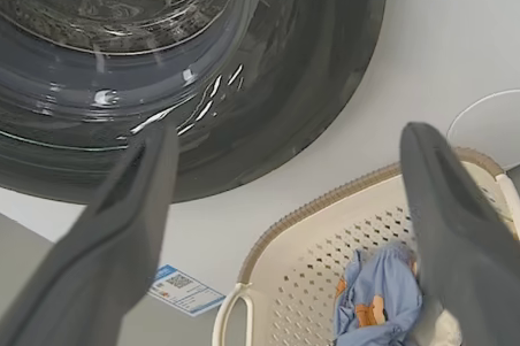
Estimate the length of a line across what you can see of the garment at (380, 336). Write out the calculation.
True span ~ 7.0 cm
Opposite edges: (335, 332), (409, 339)
Span in the image = sqrt((409 - 335)**2 + (339 - 332)**2) = 74 px
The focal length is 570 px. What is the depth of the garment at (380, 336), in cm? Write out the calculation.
Depth = focal length * true span / span in the image = 570 * 7.0 / 74 = 53.9 cm
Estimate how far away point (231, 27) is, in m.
0.50
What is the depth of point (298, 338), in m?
0.60
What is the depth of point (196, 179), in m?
0.54
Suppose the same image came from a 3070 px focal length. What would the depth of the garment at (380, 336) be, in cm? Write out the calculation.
Depth = focal length * true span / span in the image = 3070 * 7.0 / 74 = 290.4 cm
